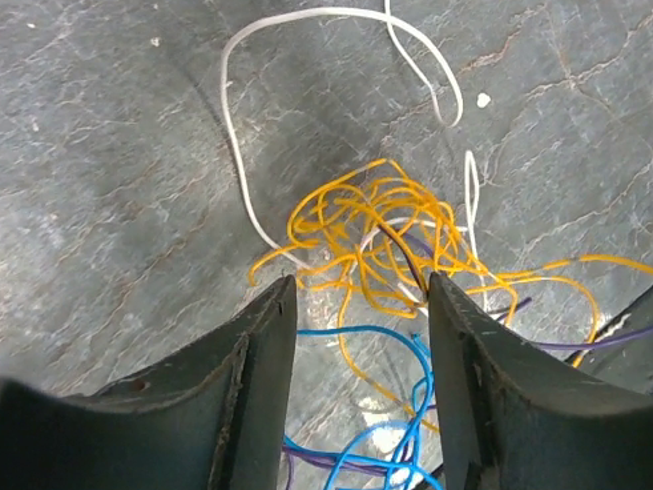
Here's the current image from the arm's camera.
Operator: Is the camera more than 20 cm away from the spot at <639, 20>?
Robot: yes
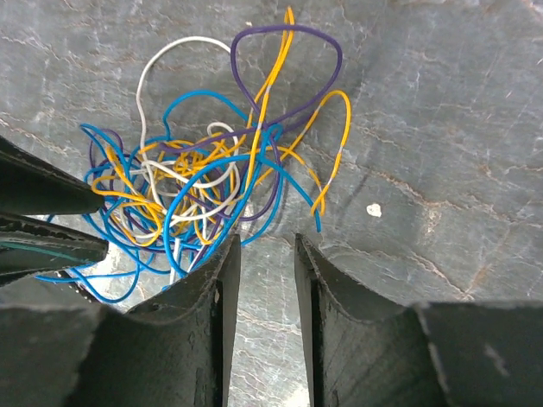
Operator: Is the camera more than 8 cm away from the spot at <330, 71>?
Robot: yes
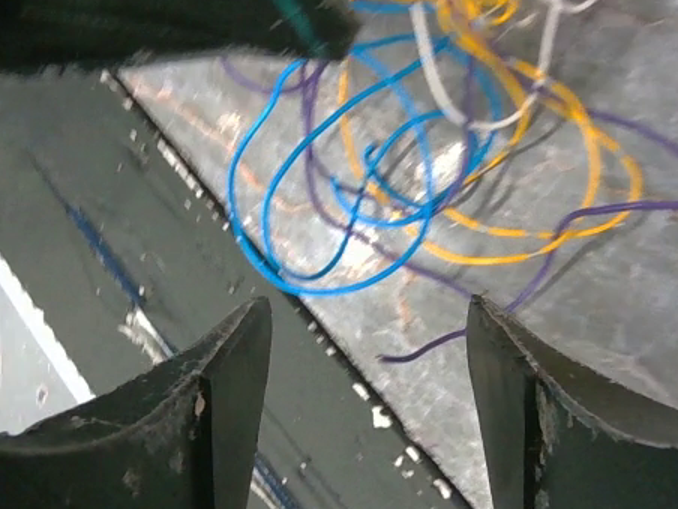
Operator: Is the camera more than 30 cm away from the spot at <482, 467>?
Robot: no
